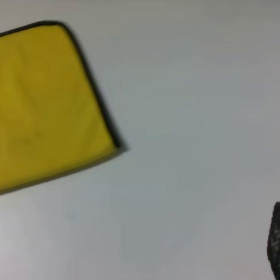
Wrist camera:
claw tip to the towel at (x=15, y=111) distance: 0.419 m
